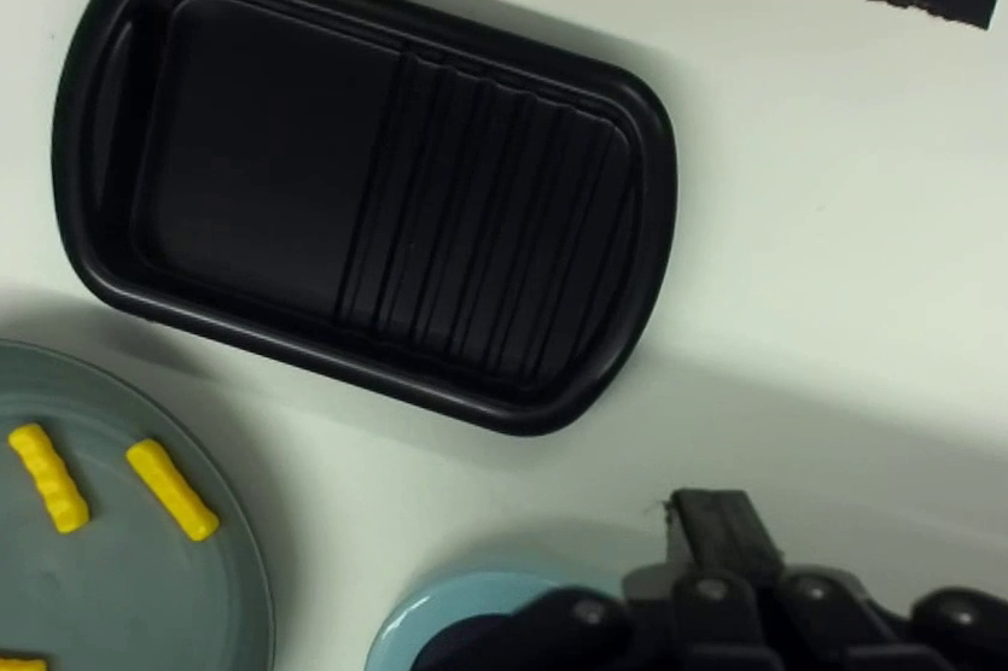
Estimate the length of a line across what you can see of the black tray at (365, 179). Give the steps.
True size ~ 26.0 cm
Opposite edges: (60, 92), (660, 281)
Size in pixels = sqrt((660 - 60)**2 + (281 - 92)**2) = 629 px
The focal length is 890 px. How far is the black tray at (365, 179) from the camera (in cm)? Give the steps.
Depth = focal length * true size / size in pixels = 890 * 26.0 / 629 = 36.8 cm
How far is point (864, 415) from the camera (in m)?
0.392
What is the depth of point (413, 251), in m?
0.392
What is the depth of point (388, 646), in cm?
39.4
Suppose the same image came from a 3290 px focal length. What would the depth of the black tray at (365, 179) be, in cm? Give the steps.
Depth = focal length * true size / size in pixels = 3290 * 26.0 / 629 = 136.0 cm
